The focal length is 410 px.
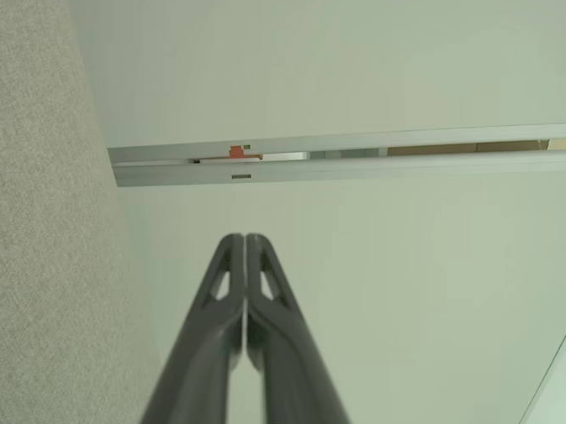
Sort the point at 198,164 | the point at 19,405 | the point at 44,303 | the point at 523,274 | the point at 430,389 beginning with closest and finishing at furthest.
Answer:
1. the point at 19,405
2. the point at 44,303
3. the point at 198,164
4. the point at 523,274
5. the point at 430,389

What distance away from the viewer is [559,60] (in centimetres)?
70.9

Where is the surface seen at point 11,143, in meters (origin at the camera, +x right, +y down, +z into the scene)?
(-0.163, -0.042, 0.229)

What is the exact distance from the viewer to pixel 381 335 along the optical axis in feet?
3.27

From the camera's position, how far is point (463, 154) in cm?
78.7

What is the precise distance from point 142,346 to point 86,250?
0.19 m

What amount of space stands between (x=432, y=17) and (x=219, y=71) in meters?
0.34

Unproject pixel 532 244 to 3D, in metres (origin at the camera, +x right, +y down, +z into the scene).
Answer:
(0.507, 0.067, 0.889)

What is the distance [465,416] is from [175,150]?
3.554 ft

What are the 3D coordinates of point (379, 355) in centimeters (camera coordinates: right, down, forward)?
(23.8, 35.5, 103.2)

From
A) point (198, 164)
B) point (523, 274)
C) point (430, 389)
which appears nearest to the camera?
point (198, 164)

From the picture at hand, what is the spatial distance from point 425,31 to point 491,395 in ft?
3.17

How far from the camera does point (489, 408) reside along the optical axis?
117.1 cm

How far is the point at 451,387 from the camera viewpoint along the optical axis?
3.649 feet

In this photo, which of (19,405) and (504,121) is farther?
(504,121)

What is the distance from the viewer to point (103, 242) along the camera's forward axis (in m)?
0.36

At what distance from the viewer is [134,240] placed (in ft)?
2.67

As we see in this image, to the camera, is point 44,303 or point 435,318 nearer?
point 44,303

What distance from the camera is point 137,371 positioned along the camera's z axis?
0.44 meters

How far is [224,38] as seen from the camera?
0.65 metres

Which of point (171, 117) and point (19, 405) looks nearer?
point (19, 405)

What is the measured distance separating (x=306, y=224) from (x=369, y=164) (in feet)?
0.54

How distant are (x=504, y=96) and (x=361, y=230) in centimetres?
33.1
